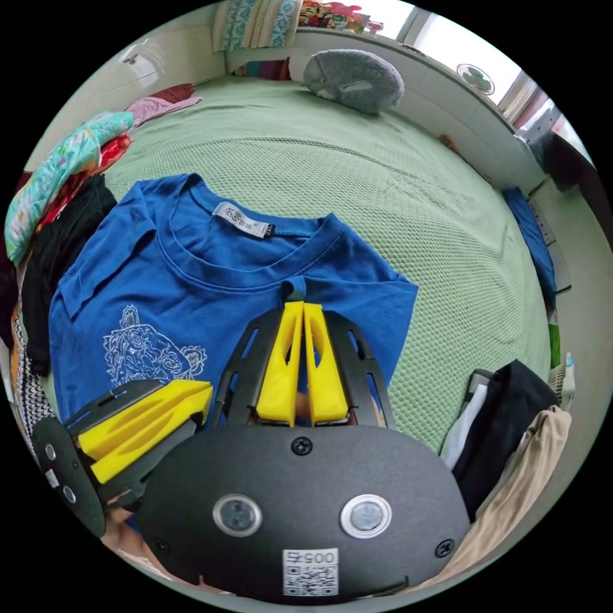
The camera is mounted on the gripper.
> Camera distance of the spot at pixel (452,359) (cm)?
Maybe 16.5 centimetres.
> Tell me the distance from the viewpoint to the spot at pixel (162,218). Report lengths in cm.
Roughly 14.8 centimetres from the viewpoint.
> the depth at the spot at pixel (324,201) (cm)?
I'd say 19.3 centimetres.
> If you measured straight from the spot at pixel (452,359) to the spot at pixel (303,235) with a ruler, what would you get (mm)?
About 221 millimetres, straight-line.
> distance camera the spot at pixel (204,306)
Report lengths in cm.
Roughly 14.5 centimetres.
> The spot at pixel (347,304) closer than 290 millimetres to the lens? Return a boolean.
true
